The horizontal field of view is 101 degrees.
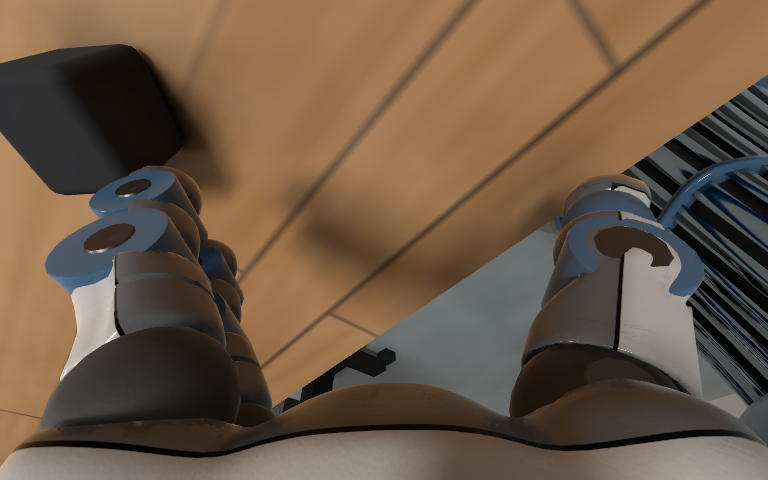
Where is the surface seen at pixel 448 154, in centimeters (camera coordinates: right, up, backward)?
(3.3, 4.3, -16.2)

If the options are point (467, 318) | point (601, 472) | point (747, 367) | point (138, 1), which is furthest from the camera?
point (467, 318)

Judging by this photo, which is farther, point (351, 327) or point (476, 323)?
point (476, 323)

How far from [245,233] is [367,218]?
76 millimetres

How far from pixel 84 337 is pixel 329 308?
0.635ft

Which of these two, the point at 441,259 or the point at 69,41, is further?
the point at 441,259

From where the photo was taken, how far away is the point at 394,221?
0.621 ft

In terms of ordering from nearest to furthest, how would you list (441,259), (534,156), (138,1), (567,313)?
1. (567,313)
2. (138,1)
3. (534,156)
4. (441,259)

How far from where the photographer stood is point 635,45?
131 mm

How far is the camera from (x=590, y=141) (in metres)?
0.16

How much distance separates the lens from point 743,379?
45.5 cm

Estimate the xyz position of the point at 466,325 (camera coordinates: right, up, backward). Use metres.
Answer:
(0.412, -0.427, -1.591)

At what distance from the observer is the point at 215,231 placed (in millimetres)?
193

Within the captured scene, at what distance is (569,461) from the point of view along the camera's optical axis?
0.117 feet

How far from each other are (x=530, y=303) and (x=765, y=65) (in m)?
1.49

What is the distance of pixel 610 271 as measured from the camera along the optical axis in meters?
0.07

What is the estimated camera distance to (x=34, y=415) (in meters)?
0.36

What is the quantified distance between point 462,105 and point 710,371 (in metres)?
2.76

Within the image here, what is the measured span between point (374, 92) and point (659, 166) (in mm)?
650

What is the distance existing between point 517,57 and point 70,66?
161mm

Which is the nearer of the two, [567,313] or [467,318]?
[567,313]

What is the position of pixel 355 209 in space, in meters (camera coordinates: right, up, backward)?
(-0.016, 0.018, -0.183)

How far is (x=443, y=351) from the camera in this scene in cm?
174.7
